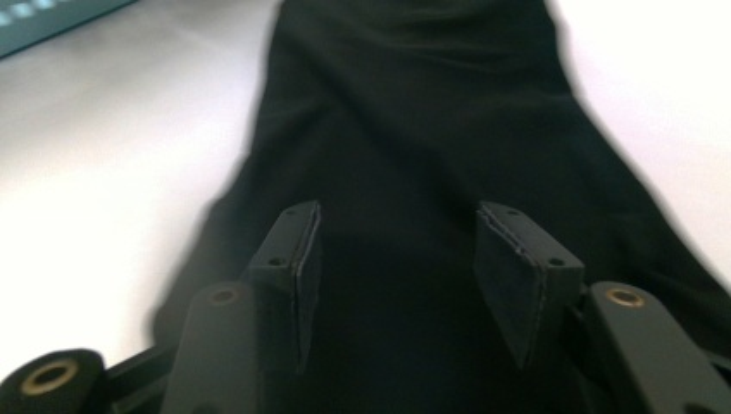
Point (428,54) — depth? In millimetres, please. 240 millimeters.
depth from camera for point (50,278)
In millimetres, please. 170 millimeters.
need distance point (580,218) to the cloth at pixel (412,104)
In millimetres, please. 104 millimeters.
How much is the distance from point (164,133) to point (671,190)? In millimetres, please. 268 millimeters.
